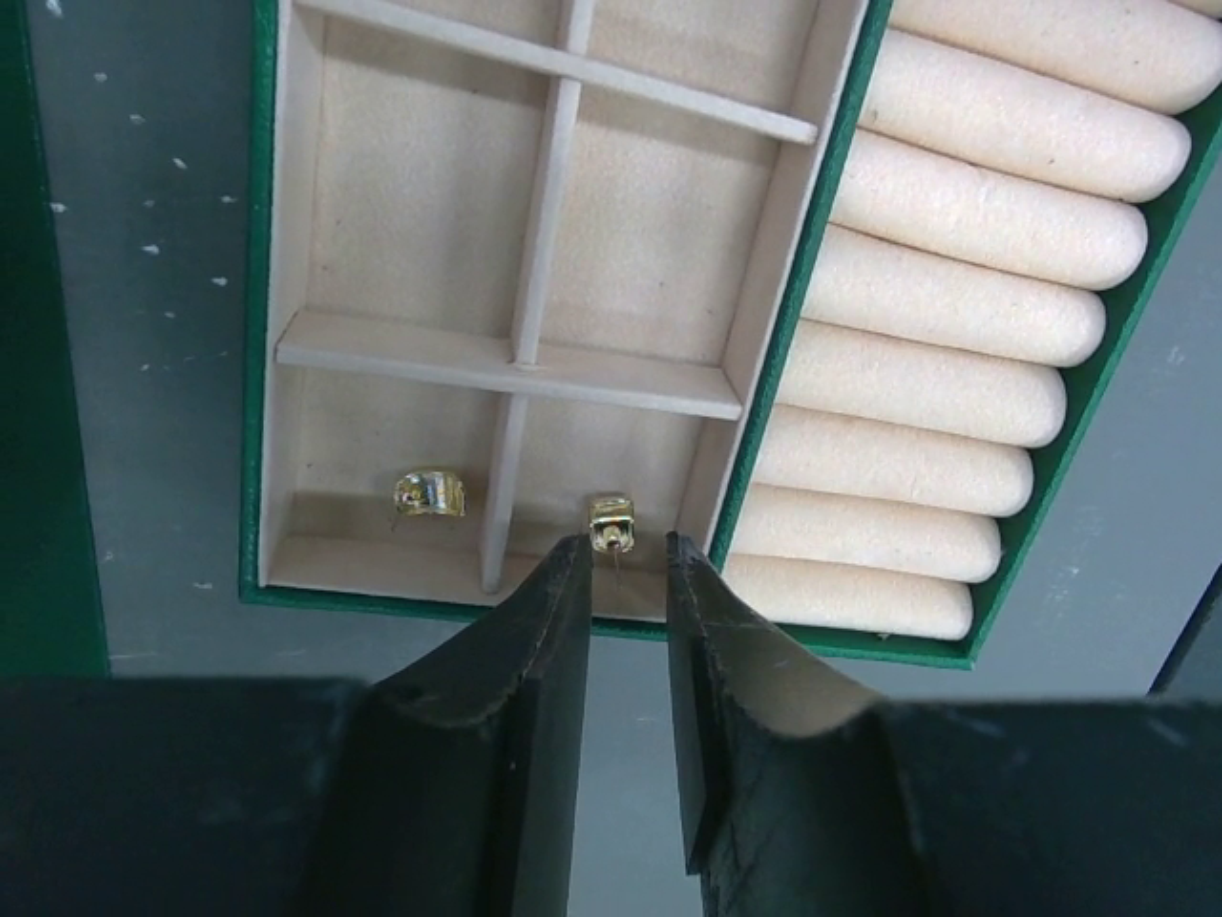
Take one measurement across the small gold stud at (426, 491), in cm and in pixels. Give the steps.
Real span ≈ 1.4 cm
Edges: (394, 491), (464, 491)
Span in the image = 464 − 394 = 70 px
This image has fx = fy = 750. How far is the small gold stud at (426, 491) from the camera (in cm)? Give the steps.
Depth = focal length × real span ÷ span in the image = 750 × 1.4 ÷ 70 = 15.0 cm
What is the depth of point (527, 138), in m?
0.128
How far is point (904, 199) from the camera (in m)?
0.125
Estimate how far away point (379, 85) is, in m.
0.122
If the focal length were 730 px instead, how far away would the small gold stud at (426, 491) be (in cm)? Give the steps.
Depth = focal length × real span ÷ span in the image = 730 × 1.4 ÷ 70 = 14.6 cm
